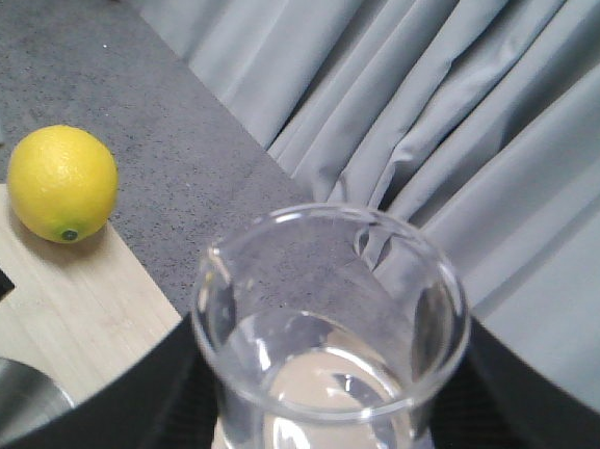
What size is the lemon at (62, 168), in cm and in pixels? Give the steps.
Real size ≈ 7.7 cm
Edge pixels: (62, 125), (62, 242)
Size in the image = 242 - 125 = 117 px
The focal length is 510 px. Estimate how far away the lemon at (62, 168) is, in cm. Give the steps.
Distance from the camera = focal length × real size / size in the image = 510 × 7.7 / 117 = 33.6 cm
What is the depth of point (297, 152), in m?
0.70
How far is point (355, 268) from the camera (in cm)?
11.0
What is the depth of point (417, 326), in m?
0.11
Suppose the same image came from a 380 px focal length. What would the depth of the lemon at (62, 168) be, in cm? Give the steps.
Distance from the camera = focal length × real size / size in the image = 380 × 7.7 / 117 = 25.0 cm
